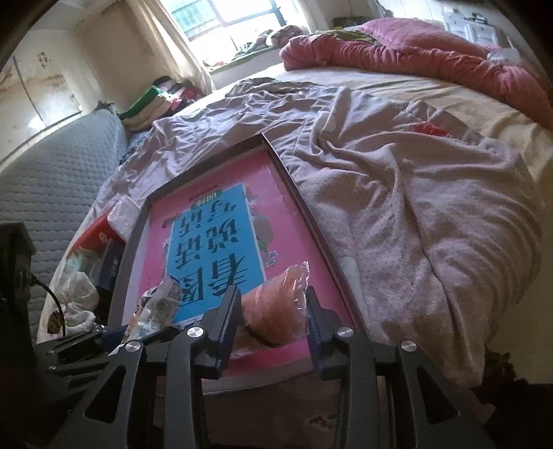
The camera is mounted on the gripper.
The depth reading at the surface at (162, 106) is one hundred thirty-nine centimetres.
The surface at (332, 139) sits twenty-six centimetres from the camera.
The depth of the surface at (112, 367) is five centimetres.
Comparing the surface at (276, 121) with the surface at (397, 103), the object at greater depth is the surface at (276, 121).
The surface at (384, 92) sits thirty-three centimetres from the camera.
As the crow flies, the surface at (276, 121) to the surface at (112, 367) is forty-four centimetres.
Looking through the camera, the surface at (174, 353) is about six centimetres away.
